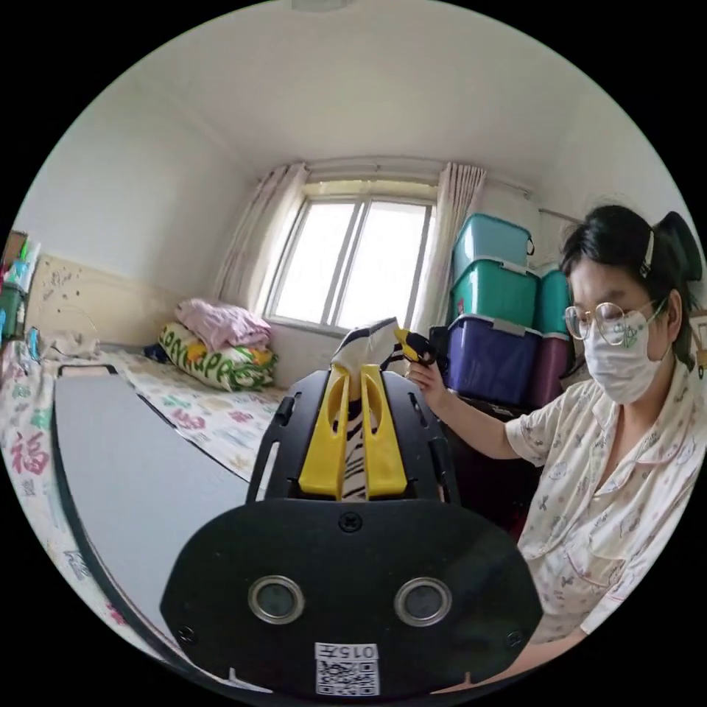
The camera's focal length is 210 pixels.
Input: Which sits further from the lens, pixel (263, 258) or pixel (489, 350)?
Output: Pixel (263, 258).
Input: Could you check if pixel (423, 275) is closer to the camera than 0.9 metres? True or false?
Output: False.
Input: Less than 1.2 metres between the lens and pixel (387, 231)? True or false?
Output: False.
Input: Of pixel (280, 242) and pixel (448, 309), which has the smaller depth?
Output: Pixel (448, 309).
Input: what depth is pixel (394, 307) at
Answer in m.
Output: 2.04 metres.
